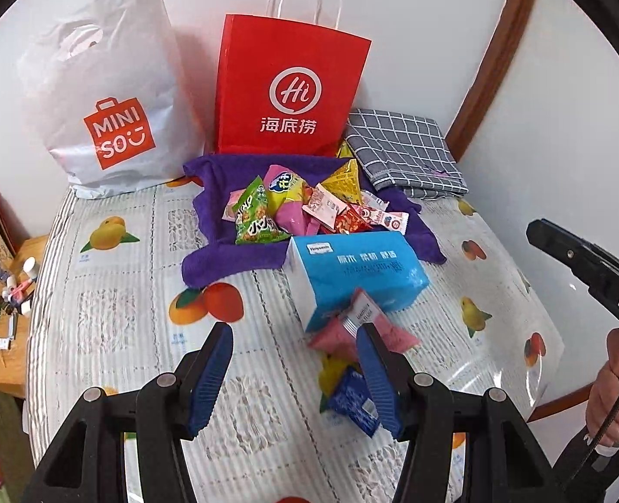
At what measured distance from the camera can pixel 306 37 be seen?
29.6 cm

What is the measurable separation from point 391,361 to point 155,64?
367 millimetres

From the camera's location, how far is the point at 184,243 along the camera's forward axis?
12.29 inches

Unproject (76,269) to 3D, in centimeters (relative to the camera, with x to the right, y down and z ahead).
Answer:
(-29.1, 2.0, 23.9)

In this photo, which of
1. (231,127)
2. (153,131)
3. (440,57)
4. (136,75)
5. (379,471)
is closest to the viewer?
(379,471)

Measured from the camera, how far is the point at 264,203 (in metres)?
0.301

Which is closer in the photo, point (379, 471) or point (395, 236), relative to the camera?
point (379, 471)

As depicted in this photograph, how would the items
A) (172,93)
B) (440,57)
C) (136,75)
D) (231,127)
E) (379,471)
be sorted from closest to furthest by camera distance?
(379,471) < (136,75) < (172,93) < (231,127) < (440,57)

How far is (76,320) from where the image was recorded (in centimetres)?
20.4

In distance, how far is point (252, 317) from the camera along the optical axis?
0.276 metres

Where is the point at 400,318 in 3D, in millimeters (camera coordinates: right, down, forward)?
(118, 84, 322)

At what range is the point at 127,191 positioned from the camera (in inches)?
13.77

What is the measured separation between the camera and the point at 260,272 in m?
0.317

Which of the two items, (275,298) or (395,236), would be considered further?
(395,236)

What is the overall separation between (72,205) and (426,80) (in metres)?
0.810

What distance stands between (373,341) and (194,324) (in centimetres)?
21.1

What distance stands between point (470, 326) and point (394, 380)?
34.6 centimetres

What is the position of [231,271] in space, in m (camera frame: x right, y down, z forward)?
(-0.090, 0.023, 0.300)

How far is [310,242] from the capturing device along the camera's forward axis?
0.943 ft

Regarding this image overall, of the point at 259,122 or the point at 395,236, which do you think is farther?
the point at 259,122

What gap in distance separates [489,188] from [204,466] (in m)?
0.894

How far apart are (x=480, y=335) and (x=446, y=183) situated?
35.9cm

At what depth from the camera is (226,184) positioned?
15.94 inches
